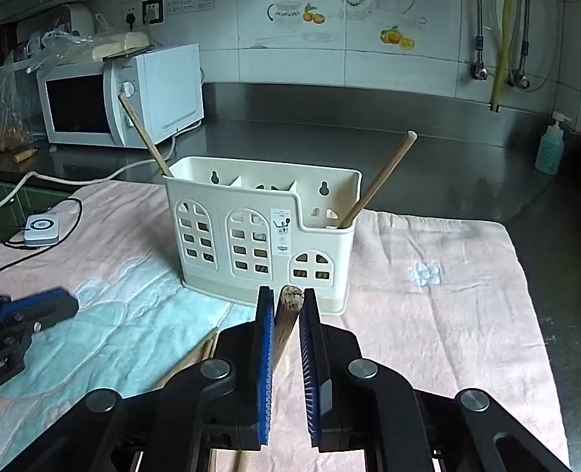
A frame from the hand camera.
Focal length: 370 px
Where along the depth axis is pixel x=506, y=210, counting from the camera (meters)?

It's about 0.614m away.

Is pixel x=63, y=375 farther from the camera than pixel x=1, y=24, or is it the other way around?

Pixel x=1, y=24 sits farther back.

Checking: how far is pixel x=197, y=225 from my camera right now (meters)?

0.371m.

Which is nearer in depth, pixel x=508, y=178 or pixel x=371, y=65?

I'd say pixel x=508, y=178.

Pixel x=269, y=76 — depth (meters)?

I'd say 1.048m.

